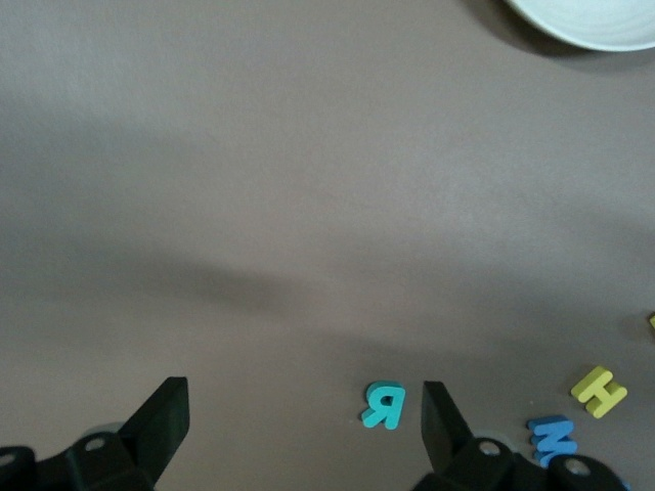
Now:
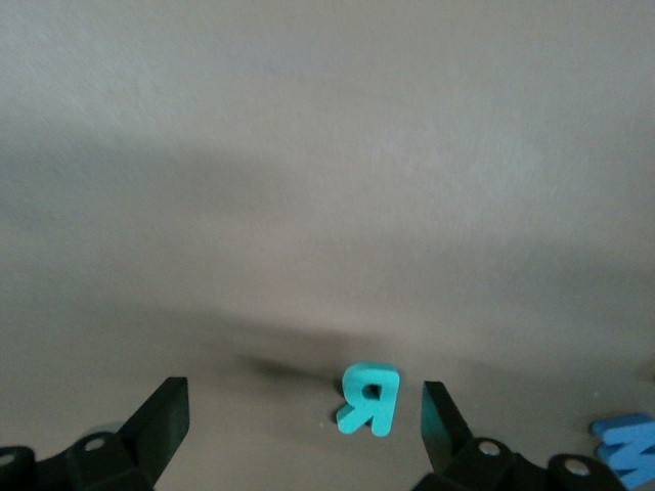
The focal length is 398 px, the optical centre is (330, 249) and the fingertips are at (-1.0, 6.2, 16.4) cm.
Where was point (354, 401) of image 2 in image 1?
[374, 406]
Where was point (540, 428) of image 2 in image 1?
[494, 424]
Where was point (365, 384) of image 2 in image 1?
[383, 395]
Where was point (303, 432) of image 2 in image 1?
[337, 426]
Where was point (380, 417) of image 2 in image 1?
[391, 417]
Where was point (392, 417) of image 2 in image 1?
[399, 417]
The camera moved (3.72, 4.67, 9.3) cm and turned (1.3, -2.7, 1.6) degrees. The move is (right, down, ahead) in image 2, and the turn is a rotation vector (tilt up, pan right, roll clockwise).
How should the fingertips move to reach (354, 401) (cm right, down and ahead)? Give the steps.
In image 1: (374, 406)
Lens distortion: small
With the camera's turn undone = (374, 406) rotated by (-1.3, 2.7, -1.6) degrees = (398, 416)
Disparity in x = 398 − 354 = 44 px
Pixels from centre = 398 − 330 = 68 px
Depth = (focal length × move right − pixels from centre × move ahead) / disparity = (398 × 3.72 − 68 × 9.3) / 44 = (1480.56 − 632.4) / 44 = 848.16 / 44 = 19.3 cm
Right of the camera = (x − centre x) × depth / focal length = (354 − 330) × 19.3 / 398 = 1.2 cm
Down from the camera = (y − centre y) × depth / focal length = (401 − 249) × 19.3 / 398 = 7.4 cm
From the fingertips = (right, down, depth) − fingertips = (1.2, 7.4, 19.3) − (-1.0, 6.2, 16.4) = (2.2, 1.2, 2.9) cm
Would the fingertips close on that exact spot? no
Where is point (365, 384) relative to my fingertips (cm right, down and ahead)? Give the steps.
In image 1: (383, 395)
Lens distortion: small
With the camera's turn undone = (383, 395) rotated by (-1.3, 2.7, -1.6) degrees = (407, 405)
Disparity in x = 407 − 365 = 42 px
Pixels from centre = 407 − 330 = 77 px
Depth = (focal length × move right − pixels from centre × move ahead) / disparity = (398 × 3.72 − 77 × 9.3) / 42 = (1480.56 − 716.1) / 42 = 764.46 / 42 = 18.2 cm
Right of the camera = (x − centre x) × depth / focal length = (365 − 330) × 18.2 / 398 = 1.6 cm
Down from the camera = (y − centre y) × depth / focal length = (384 − 249) × 18.2 / 398 = 6.2 cm
From the fingertips = (right, down, depth) − fingertips = (1.6, 6.2, 18.2) − (-1.0, 6.2, 16.4) = (2.6, 0.0, 1.8) cm
Would the fingertips close on that exact spot? no
